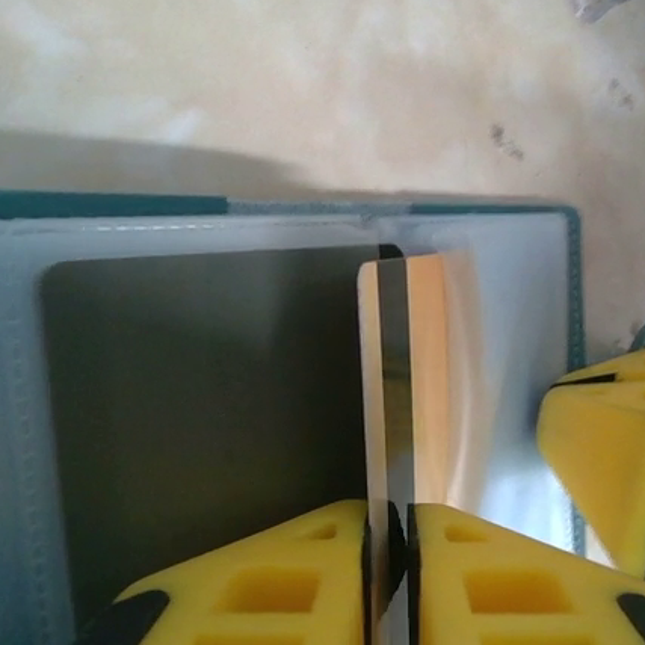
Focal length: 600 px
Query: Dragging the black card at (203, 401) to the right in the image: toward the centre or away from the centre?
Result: toward the centre
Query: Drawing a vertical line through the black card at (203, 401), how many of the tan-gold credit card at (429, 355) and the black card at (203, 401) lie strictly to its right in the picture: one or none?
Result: one
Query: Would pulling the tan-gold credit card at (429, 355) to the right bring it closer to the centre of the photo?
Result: no
